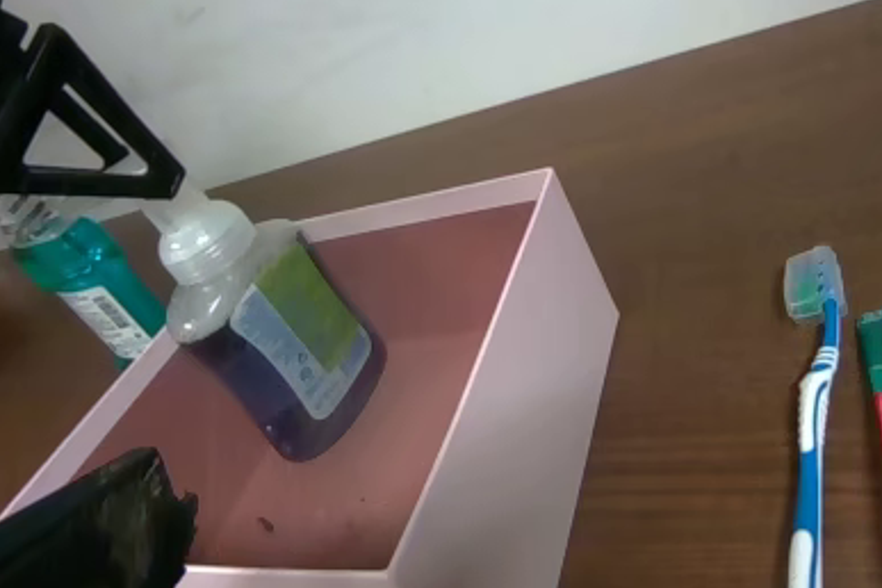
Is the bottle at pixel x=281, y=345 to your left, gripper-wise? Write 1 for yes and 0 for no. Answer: 1
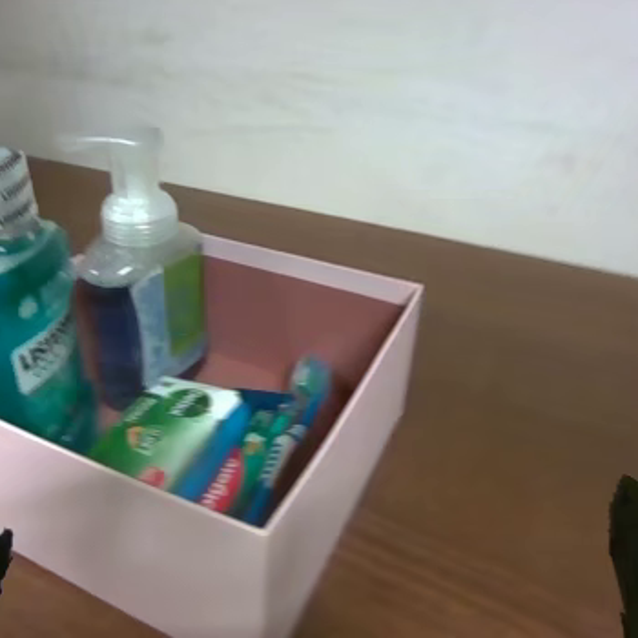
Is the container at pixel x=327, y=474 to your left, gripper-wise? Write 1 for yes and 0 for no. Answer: 0
